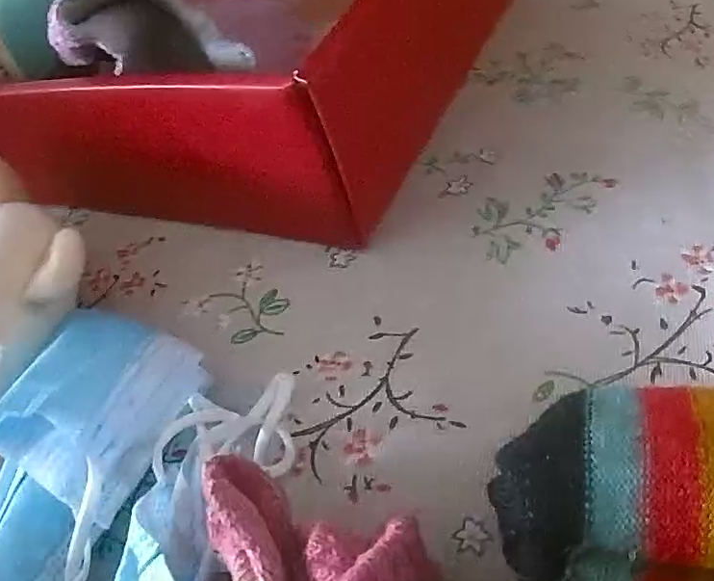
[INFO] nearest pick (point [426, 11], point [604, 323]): point [604, 323]
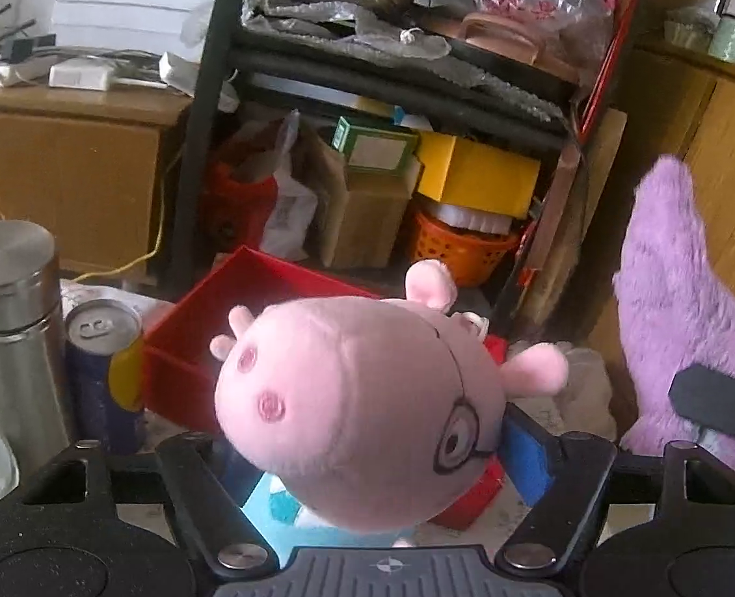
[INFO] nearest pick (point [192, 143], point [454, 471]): point [454, 471]
